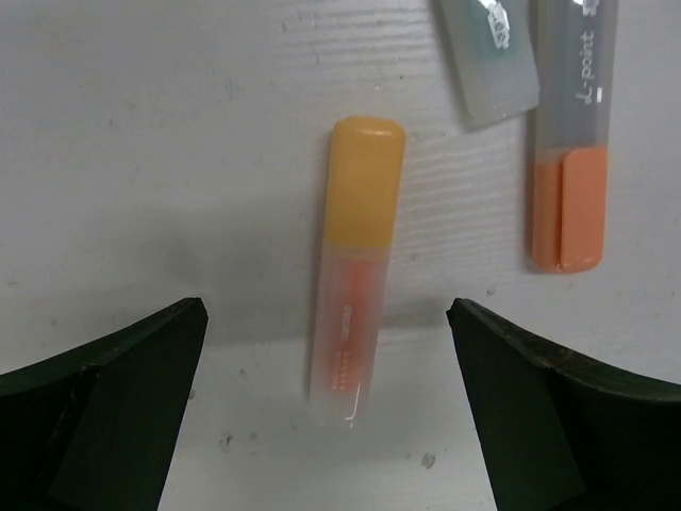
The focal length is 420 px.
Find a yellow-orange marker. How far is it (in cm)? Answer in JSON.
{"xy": [367, 144], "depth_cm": 13.2}
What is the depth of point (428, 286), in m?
0.16
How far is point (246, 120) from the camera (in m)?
0.14
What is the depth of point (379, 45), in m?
0.14
